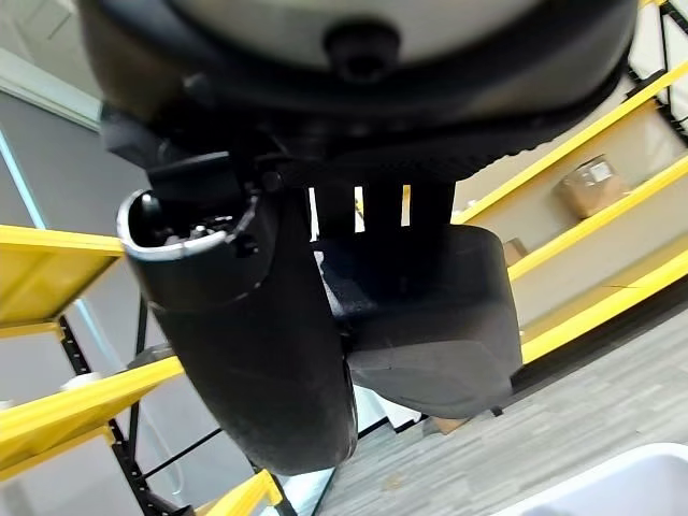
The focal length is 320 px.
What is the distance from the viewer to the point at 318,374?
6.8cm

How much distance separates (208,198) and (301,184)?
1.8 cm

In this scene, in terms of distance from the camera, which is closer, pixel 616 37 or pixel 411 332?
pixel 616 37

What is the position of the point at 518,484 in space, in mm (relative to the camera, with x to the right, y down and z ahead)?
(501, 619, 924)

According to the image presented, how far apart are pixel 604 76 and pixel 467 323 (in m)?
0.061

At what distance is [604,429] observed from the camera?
0.918 meters

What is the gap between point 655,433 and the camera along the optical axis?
31.25 inches

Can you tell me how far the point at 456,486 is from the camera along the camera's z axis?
109.7 cm

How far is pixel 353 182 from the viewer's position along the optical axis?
0.218 feet

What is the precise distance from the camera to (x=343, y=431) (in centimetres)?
7.8

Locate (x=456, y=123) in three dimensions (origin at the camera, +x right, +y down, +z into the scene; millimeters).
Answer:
(18, -23, 52)

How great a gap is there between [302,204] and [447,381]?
71 mm

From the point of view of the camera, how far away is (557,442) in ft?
3.253

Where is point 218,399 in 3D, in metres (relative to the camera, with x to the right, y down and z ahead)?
(-0.027, 0.029, 0.071)

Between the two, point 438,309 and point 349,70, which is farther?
point 438,309

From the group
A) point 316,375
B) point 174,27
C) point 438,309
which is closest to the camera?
point 174,27

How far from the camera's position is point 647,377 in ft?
3.347

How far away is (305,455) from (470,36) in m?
0.088

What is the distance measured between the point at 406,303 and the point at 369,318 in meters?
0.011

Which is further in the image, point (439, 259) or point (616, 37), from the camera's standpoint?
point (439, 259)

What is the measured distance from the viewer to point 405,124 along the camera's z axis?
5.2cm

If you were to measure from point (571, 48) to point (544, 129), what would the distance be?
13 millimetres

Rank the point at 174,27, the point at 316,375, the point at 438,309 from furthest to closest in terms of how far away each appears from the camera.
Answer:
the point at 438,309 > the point at 316,375 > the point at 174,27
